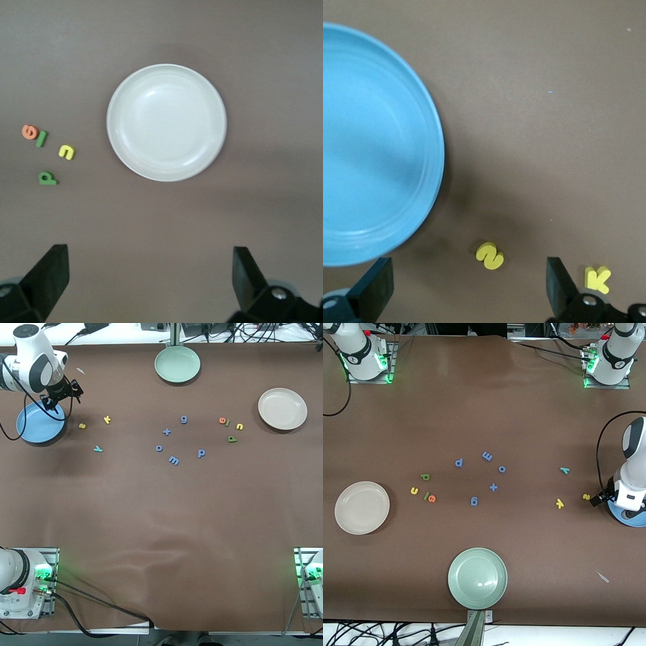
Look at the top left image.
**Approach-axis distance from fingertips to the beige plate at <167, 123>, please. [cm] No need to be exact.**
34 centimetres from the fingertips.

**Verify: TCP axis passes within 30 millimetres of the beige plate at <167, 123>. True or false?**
False.

